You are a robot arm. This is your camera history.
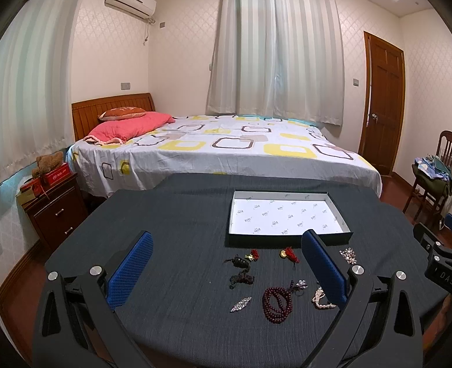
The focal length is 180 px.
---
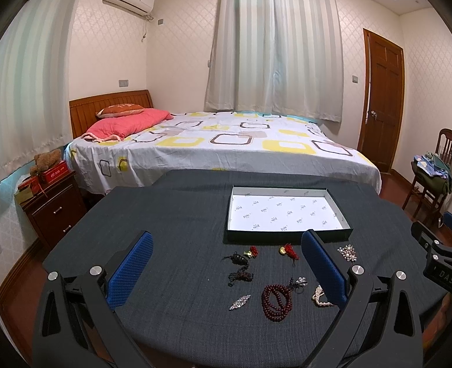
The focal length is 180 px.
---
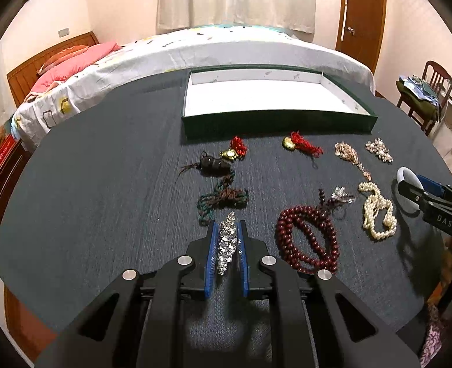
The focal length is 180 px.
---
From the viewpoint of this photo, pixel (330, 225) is 14 cm away.
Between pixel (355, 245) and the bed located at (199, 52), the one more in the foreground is pixel (355, 245).
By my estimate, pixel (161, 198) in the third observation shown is 17 cm from the camera.
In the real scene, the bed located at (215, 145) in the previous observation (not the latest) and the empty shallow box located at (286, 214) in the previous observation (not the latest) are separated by 52 cm, point to point.
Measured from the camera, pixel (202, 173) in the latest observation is 19 cm away.
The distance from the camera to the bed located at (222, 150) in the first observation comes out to 84 cm.
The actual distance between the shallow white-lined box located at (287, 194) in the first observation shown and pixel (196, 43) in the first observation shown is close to 220 cm.
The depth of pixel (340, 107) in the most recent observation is 29 cm.
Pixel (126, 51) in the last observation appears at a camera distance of 76 cm.
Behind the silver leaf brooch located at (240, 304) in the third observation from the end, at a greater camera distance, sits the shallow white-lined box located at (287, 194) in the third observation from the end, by 30 cm.
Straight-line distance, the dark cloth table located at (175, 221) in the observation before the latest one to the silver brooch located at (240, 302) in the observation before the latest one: 28 cm.
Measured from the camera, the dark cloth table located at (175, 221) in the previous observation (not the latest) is 47 cm away.
